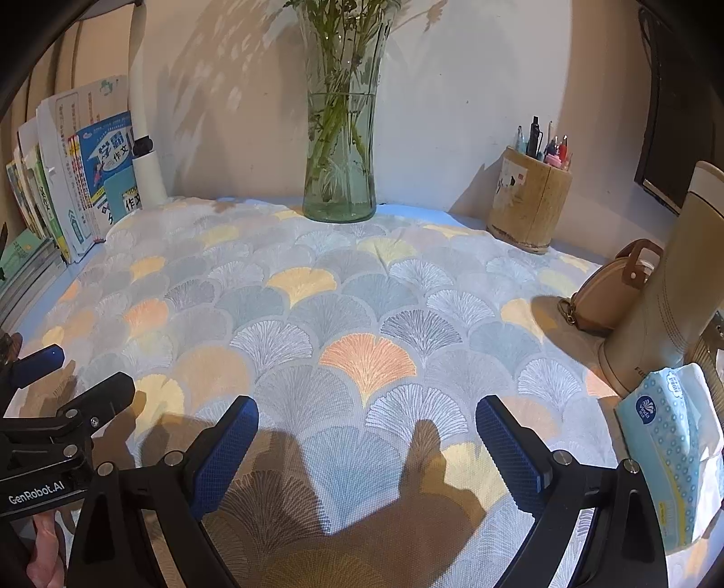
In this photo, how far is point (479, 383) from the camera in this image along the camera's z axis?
0.16 m

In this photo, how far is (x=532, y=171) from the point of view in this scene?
23.4cm

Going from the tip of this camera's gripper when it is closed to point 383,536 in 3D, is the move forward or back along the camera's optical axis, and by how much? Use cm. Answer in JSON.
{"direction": "back", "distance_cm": 3.2}

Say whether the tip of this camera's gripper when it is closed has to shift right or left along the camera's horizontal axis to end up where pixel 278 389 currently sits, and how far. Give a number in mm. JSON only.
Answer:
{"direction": "left", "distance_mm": 50}

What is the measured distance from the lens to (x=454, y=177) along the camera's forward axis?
0.33 m

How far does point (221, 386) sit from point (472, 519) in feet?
0.51

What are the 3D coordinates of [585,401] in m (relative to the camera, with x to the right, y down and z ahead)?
(0.156, 0.059, 0.145)

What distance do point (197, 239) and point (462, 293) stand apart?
288mm

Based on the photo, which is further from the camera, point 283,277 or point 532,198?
point 532,198

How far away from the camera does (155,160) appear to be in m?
0.29

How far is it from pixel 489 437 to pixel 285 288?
17.8 cm

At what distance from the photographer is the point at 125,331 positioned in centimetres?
16.8

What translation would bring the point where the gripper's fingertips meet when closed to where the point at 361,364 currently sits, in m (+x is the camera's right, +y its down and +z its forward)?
(-0.003, -0.009, 0.037)

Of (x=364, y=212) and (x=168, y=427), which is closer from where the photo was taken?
(x=168, y=427)

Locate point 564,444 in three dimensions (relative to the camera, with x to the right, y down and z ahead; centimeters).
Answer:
(12.2, 7.7, 12.5)

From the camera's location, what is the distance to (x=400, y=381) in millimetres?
159

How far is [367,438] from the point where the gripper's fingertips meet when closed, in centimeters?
2.5

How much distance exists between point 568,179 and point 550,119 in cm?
10.8

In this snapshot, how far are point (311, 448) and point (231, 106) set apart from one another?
1.442 feet

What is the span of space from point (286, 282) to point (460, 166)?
10.98 inches

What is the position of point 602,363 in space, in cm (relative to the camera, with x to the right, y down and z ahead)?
(19.9, 3.7, 16.8)

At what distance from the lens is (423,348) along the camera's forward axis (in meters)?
0.18

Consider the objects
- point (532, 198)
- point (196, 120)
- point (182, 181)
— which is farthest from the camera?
point (182, 181)

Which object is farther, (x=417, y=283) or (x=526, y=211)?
(x=526, y=211)

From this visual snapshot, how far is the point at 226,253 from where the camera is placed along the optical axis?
24.8 centimetres

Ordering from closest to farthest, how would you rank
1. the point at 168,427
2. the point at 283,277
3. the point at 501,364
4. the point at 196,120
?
the point at 168,427 → the point at 501,364 → the point at 283,277 → the point at 196,120

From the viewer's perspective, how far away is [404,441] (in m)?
0.13
